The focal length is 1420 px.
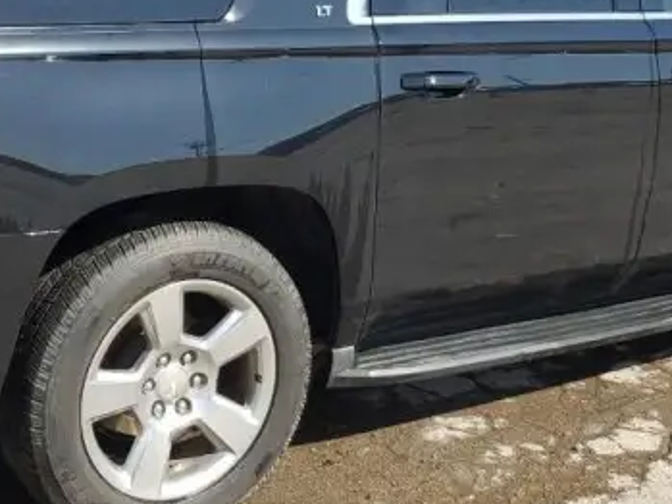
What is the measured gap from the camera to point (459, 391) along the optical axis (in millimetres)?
4869

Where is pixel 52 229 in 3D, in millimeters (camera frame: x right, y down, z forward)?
(-650, -50, 3229)

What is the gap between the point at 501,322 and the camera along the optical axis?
4.36 metres

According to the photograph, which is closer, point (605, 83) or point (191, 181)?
point (191, 181)

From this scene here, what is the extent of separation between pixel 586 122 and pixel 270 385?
128 cm

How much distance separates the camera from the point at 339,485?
4086 mm

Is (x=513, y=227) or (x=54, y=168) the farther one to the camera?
(x=513, y=227)

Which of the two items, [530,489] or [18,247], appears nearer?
[18,247]

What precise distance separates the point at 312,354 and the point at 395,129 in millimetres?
666

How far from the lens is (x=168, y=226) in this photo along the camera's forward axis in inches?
138

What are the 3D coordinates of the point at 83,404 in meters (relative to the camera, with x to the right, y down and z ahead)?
(-0.61, 0.37, 3.43)

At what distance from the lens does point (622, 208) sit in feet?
14.5

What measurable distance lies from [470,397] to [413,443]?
0.46m

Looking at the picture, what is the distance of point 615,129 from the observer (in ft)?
14.3

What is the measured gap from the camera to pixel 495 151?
405 centimetres

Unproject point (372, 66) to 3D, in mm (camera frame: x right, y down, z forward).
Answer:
(96, -491, 3742)

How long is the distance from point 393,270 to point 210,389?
626mm

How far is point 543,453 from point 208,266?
54.9 inches

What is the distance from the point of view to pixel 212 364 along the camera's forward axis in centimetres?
364

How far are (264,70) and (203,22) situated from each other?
20cm

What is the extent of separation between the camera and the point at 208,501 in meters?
3.71
